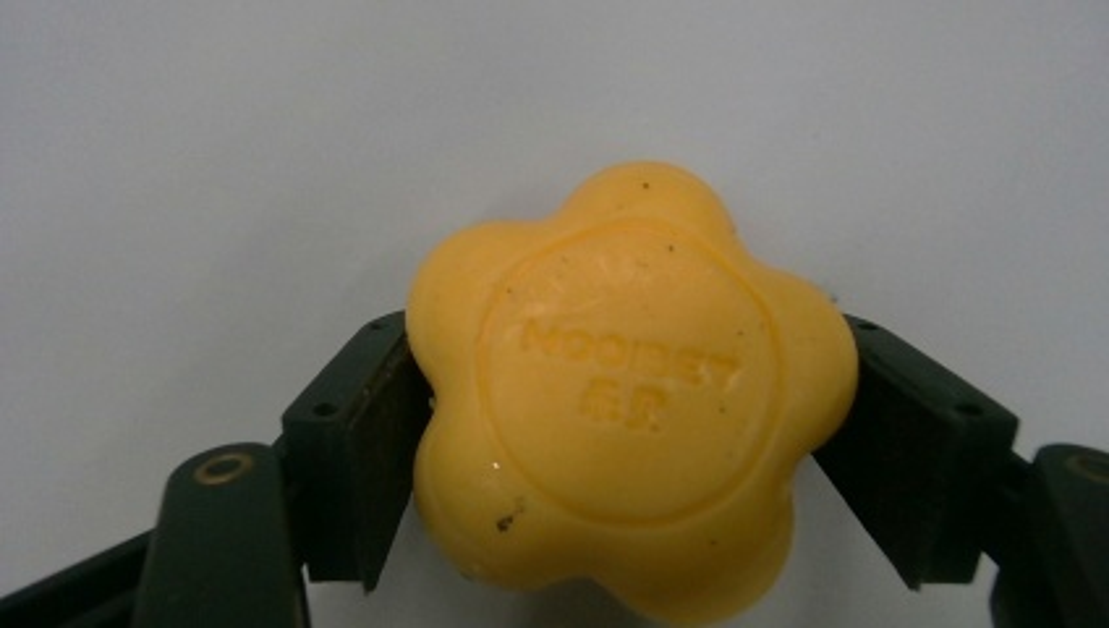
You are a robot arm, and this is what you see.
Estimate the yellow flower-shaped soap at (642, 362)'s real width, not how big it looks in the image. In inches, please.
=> roughly 2.1 inches
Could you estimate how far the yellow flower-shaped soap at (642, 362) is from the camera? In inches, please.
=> roughly 2.4 inches
